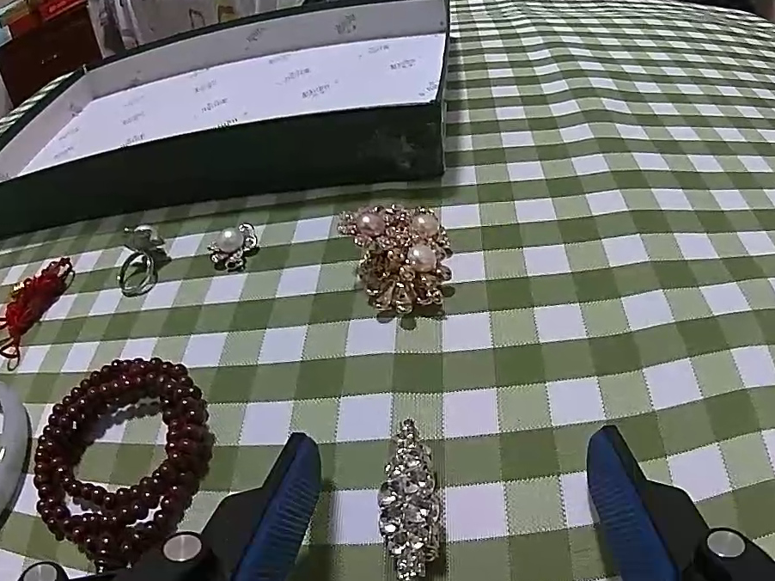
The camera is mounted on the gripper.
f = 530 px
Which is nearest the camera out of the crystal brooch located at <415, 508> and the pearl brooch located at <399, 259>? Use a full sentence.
The nearer to the camera, of the crystal brooch located at <415, 508> and the pearl brooch located at <399, 259>, is the crystal brooch.
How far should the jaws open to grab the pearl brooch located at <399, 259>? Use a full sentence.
The span of the pearl brooch located at <399, 259> from edge to edge is 3.2 cm.
